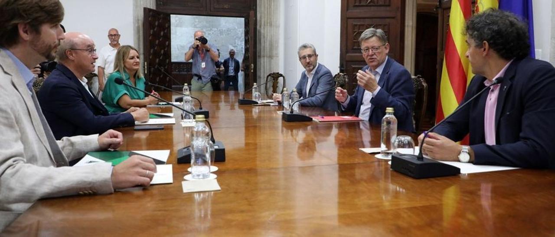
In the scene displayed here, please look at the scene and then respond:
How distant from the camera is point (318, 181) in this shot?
1417 millimetres

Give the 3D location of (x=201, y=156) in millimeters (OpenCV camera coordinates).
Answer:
(-252, 127, 1524)

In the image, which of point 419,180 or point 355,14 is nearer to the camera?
point 419,180

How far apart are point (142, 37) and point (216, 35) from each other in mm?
4894

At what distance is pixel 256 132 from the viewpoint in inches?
99.3

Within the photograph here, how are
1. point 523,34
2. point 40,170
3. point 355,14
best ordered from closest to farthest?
point 40,170 < point 523,34 < point 355,14

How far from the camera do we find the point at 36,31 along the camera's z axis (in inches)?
57.8

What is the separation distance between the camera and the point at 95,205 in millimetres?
1159

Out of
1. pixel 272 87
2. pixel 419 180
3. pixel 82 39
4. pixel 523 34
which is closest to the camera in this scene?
pixel 419 180

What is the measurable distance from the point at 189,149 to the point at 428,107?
303 inches

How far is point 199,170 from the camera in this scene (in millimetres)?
1488

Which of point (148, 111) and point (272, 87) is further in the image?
point (272, 87)

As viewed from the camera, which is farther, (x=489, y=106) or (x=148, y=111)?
(x=148, y=111)

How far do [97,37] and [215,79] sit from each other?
2.27m

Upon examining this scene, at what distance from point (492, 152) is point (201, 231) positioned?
111 cm

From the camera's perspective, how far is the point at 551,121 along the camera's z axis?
5.31 feet

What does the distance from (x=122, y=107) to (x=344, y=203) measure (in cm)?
301

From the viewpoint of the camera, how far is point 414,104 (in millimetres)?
3170

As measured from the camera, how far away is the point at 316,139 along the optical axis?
2258 mm

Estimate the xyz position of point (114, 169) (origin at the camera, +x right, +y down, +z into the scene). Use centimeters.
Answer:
(-46, 14, 129)

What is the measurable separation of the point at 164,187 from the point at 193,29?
472 inches

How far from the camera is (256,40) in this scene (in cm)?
941

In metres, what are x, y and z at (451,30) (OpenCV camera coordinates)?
(1.39, -0.71, 3.66)
